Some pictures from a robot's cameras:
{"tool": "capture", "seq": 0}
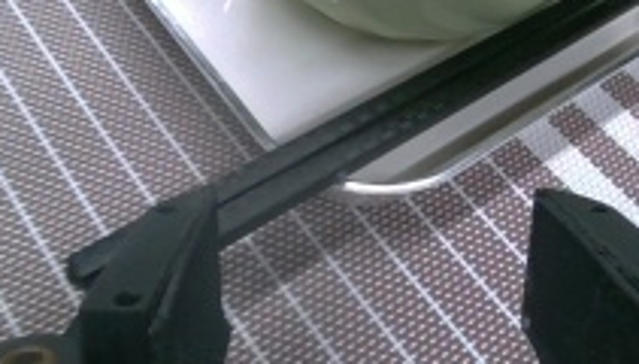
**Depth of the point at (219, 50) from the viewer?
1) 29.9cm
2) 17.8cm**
2)

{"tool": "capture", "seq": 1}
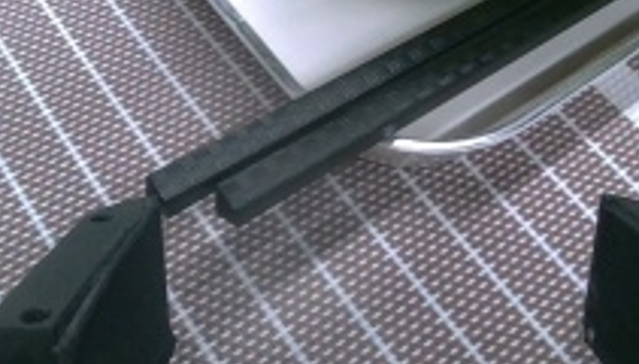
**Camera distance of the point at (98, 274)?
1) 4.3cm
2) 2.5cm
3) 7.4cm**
3)

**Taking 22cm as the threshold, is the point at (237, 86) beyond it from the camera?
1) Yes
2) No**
2)

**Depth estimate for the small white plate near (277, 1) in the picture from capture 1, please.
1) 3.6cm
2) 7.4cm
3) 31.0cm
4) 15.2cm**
4)

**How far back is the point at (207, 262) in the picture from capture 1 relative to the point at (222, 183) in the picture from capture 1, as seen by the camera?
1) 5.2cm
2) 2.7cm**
2)

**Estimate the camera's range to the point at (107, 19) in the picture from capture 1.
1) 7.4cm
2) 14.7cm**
2)

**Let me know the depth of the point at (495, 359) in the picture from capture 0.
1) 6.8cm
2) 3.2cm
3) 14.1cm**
3)

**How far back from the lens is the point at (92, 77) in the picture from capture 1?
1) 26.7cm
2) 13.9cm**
2)

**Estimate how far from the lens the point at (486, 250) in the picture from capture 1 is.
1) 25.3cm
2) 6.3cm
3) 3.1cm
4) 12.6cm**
4)

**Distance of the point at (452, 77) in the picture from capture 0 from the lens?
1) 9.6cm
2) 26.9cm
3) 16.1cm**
3)

